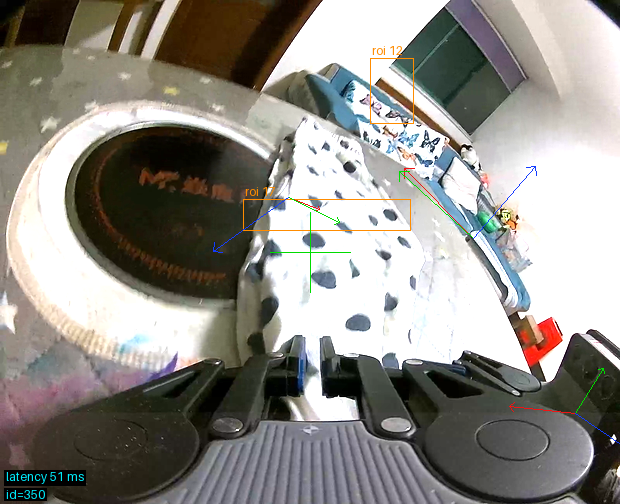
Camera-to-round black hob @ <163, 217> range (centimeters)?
19.5
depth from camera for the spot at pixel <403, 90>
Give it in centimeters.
244.0
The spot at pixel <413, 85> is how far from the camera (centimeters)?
243.1
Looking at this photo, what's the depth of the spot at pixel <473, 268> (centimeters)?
53.4
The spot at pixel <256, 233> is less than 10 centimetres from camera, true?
no
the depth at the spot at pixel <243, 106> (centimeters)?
39.1
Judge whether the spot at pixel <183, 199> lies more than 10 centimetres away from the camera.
yes
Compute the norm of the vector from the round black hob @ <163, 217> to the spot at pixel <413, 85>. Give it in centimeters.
317.3
